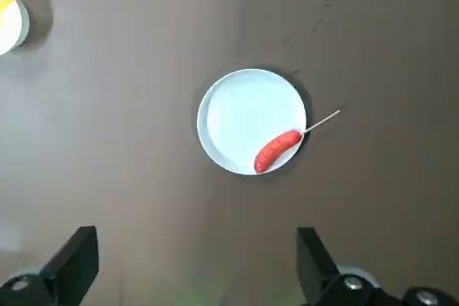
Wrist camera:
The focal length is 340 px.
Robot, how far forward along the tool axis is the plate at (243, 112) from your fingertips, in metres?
0.428
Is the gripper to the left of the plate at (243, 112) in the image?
yes
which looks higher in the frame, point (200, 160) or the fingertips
point (200, 160)
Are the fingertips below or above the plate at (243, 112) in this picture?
below
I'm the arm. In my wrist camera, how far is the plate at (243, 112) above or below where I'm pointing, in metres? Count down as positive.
-0.005
